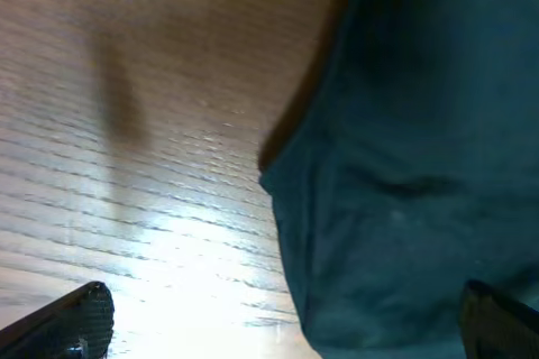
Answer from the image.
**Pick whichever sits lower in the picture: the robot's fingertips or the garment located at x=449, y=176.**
the robot's fingertips

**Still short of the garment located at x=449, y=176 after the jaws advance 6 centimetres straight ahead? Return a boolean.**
true

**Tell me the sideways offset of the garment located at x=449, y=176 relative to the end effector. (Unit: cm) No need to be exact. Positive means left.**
-8

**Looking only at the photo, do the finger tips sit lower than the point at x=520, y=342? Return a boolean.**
false

